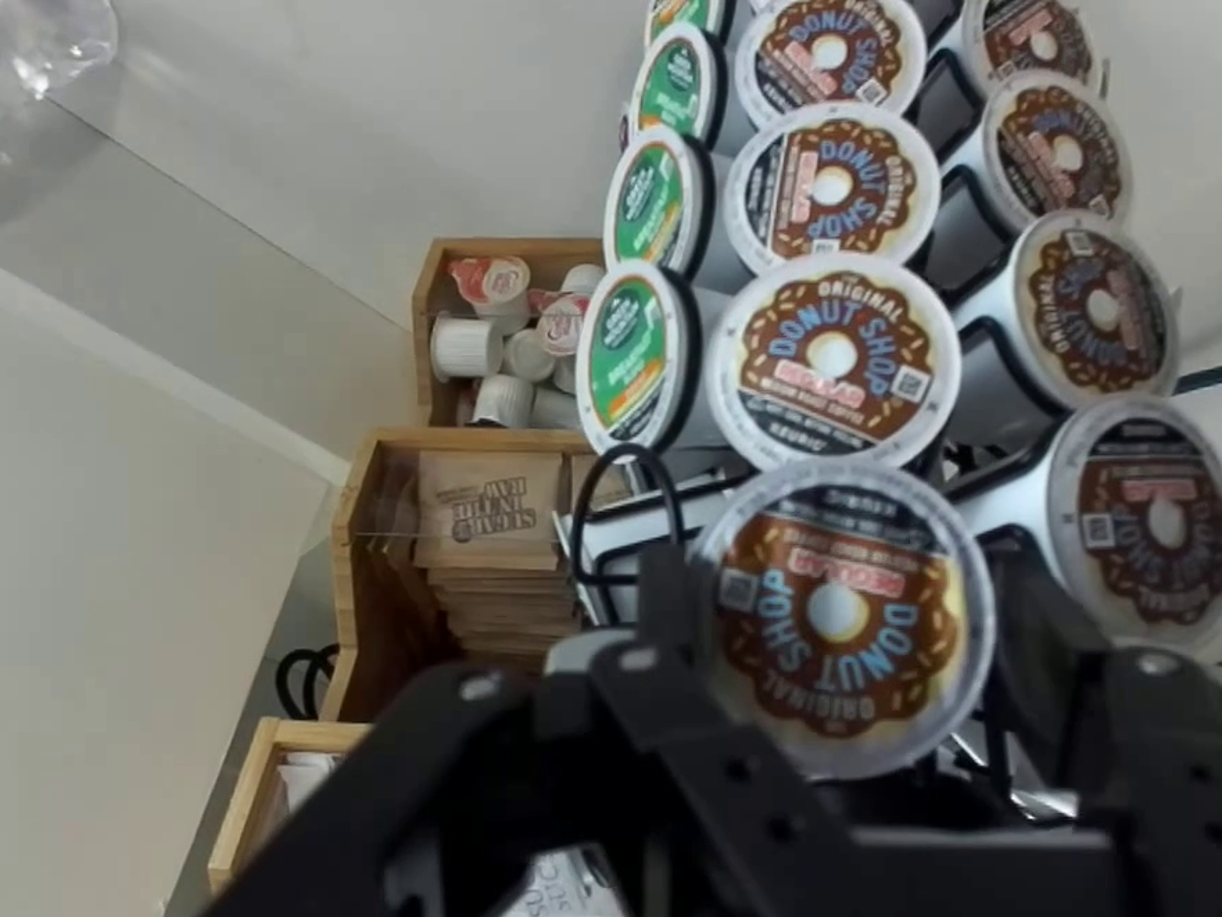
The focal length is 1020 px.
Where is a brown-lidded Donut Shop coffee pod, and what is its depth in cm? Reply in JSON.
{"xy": [838, 673], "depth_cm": 16.2}
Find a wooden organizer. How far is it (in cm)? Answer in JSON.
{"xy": [362, 555], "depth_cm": 43.0}
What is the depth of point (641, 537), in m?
0.21
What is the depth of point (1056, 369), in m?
0.23
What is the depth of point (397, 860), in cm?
9.0
